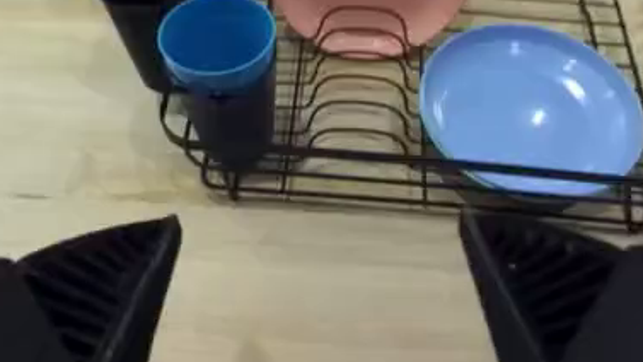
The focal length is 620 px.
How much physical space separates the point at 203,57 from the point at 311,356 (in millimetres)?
226

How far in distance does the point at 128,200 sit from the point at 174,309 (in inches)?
4.00

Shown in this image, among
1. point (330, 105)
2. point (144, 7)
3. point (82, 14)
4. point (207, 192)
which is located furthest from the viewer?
point (82, 14)

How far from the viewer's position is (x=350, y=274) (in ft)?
1.53

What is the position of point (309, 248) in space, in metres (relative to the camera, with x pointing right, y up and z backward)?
(-0.009, -0.051, -0.475)

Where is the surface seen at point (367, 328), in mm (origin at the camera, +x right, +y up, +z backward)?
(32, -104, -444)

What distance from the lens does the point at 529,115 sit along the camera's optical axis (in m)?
0.52

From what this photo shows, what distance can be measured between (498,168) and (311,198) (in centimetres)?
15.4

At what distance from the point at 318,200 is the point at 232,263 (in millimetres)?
84

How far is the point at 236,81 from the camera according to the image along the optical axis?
385 mm

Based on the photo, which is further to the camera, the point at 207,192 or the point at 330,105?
the point at 330,105

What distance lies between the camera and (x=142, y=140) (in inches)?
20.64

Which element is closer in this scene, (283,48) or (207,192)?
(207,192)

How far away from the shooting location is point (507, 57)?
1.778 feet

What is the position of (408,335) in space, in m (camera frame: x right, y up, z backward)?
(0.061, -0.109, -0.442)

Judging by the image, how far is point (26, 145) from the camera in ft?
1.70

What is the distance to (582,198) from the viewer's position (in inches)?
17.54

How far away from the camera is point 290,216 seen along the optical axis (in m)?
0.49

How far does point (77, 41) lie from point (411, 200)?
1.142ft

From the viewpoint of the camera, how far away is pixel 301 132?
20.80 inches

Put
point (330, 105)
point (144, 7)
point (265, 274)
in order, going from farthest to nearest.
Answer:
point (330, 105) → point (265, 274) → point (144, 7)

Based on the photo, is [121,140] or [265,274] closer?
[265,274]

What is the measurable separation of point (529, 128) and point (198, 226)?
0.919 ft
